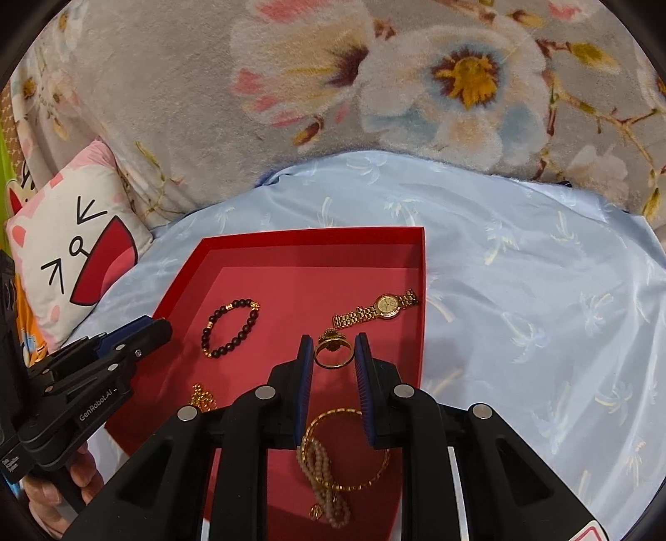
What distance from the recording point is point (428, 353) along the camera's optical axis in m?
0.183

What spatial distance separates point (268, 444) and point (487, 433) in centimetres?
6.2

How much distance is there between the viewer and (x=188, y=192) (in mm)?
388

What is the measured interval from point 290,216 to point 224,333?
0.153m

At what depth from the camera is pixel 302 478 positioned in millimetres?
138

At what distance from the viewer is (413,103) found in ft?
0.704

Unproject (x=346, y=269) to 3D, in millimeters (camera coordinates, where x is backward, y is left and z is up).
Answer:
(-249, -12, 10)

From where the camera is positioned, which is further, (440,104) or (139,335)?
(440,104)

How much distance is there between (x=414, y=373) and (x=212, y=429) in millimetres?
144

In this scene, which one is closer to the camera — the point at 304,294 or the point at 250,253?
the point at 304,294

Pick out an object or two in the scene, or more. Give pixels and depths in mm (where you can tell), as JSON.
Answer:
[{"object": "gold ring", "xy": [333, 354]}, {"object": "cat-face pillow", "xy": [73, 258]}, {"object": "blue cloth", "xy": [541, 312], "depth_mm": 167}, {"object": "gold watch", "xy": [377, 310], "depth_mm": 207}]

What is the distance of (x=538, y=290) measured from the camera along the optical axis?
174mm

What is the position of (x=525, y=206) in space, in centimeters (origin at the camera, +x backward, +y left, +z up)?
(-20.7, -19.9, 7.6)

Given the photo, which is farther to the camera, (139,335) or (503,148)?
(503,148)

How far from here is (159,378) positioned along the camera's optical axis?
0.205 metres

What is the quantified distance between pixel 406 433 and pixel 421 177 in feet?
0.845

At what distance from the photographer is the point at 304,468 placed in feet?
0.446

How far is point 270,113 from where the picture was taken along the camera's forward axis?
0.258m
